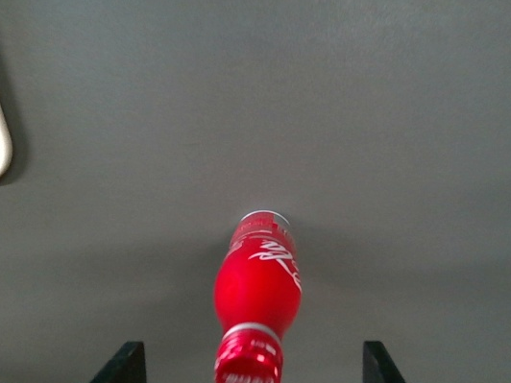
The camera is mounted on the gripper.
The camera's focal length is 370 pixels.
<question>How far does the arm still need to advance before the fingertips are even with the bottle in inches?</question>
<answer>0.7 inches</answer>
<question>For the tool to point directly at the bottle, does it move up or down in the camera picture?
(A) up
(B) down</question>
<answer>A</answer>
